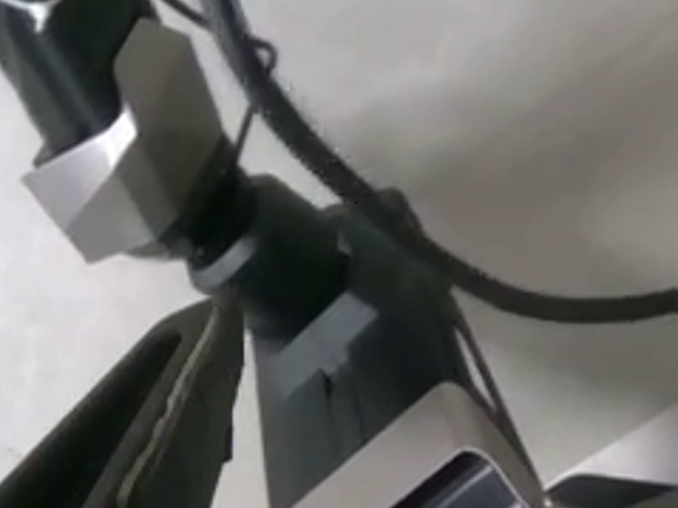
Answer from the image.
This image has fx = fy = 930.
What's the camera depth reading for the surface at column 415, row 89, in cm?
71.9
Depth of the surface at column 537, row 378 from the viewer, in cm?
91.8
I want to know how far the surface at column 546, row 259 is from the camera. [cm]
82.5
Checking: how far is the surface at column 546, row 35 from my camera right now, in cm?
69.5
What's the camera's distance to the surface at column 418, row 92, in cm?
72.1
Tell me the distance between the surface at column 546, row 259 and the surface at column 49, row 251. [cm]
40.2
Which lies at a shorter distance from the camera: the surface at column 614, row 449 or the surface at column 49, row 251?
surface at column 49, row 251
